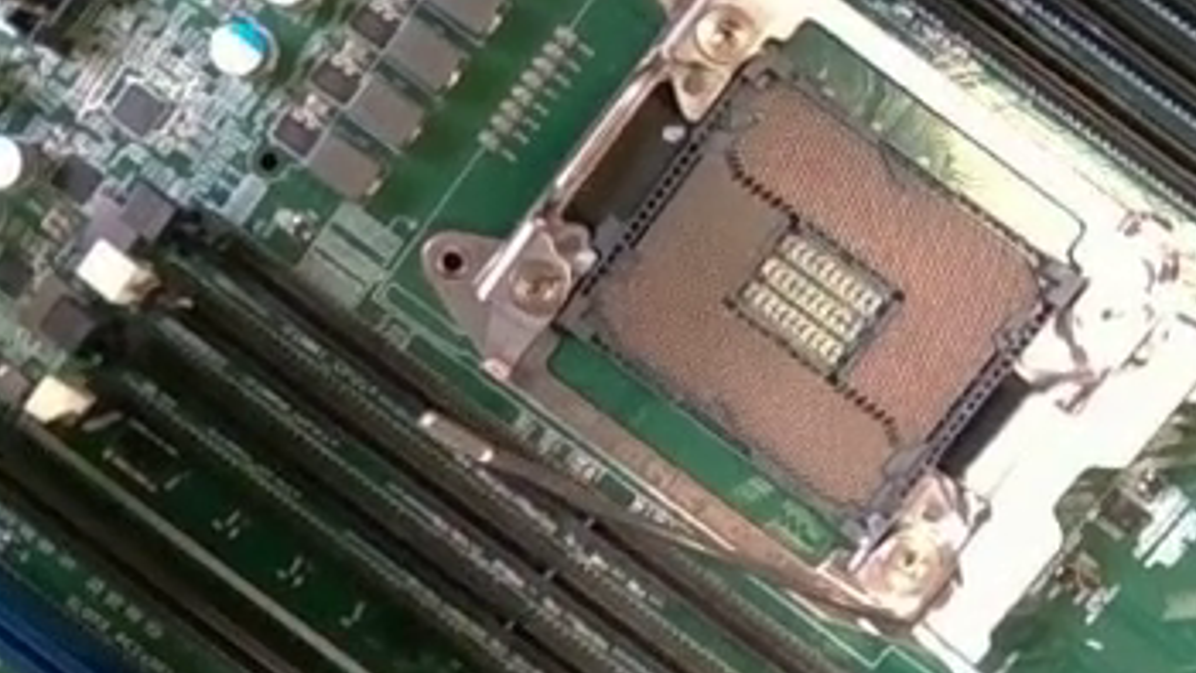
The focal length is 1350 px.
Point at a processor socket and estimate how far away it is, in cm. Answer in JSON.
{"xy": [814, 298], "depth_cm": 20.6}
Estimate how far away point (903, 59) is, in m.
0.202
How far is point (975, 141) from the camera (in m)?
0.202
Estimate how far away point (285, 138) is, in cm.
21.1
